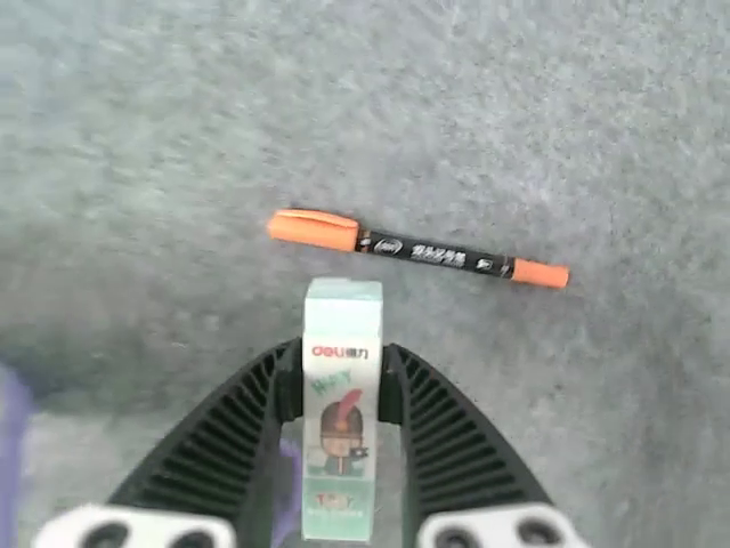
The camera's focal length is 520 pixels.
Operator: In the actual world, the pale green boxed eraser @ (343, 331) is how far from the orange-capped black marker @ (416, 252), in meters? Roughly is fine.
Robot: about 0.12 metres
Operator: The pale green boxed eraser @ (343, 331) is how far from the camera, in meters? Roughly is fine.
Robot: about 0.12 metres
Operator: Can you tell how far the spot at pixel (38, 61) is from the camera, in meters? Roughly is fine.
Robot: about 0.27 metres
